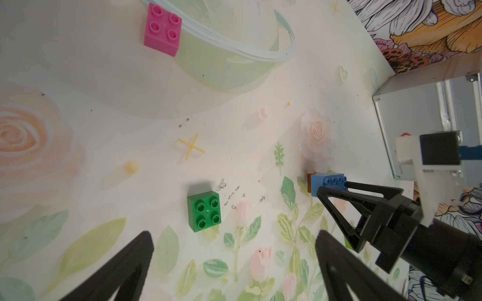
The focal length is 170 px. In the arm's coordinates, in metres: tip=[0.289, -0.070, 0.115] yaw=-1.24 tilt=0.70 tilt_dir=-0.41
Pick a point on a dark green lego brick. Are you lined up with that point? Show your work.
Dark green lego brick: pixel (203, 203)
Where the gripper would land if lowered straight down: (189, 198)
Error right in the image ≈ 0.011 m
Error up in the image ≈ -0.004 m
Image right, in the arm's axes = (cos(yaw), sin(yaw)) = (cos(-1.24), sin(-1.24)) = (0.325, -0.946)
Image up, in the arm's axes = (-sin(yaw), cos(yaw)) = (0.946, 0.325)
Move = error right × image right + error up × image up = 0.011 × (0.325, -0.946) + (-0.004) × (0.946, 0.325) = (0.000, -0.012) m
Goal = tip + move = (0.289, -0.070) + (0.000, -0.012) = (0.289, -0.082) m
Distance to move = √(0.000² + (-0.012)²) = 0.012 m
Lined up (within 0.02 m)? 0.012 < 0.02, so yes
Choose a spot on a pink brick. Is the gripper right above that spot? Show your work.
Pink brick: pixel (163, 24)
Where the gripper would land if lowered straight down: (189, 198)
Error right in the image ≈ -0.029 m
Error up in the image ≈ 0.164 m
Image right, in the arm's axes = (cos(yaw), sin(yaw)) = (cos(-1.24), sin(-1.24)) = (0.325, -0.946)
Image up, in the arm's axes = (-sin(yaw), cos(yaw)) = (0.946, 0.325)
Move = error right × image right + error up × image up = -0.029 × (0.325, -0.946) + 0.164 × (0.946, 0.325) = (0.146, 0.081) m
Goal = tip + move = (0.289, -0.070) + (0.146, 0.081) = (0.435, 0.011) m
Distance to move = √(0.146² + 0.081²) = 0.167 m
Lined up (within 0.02 m)? 0.167 ≥ 0.02, so no
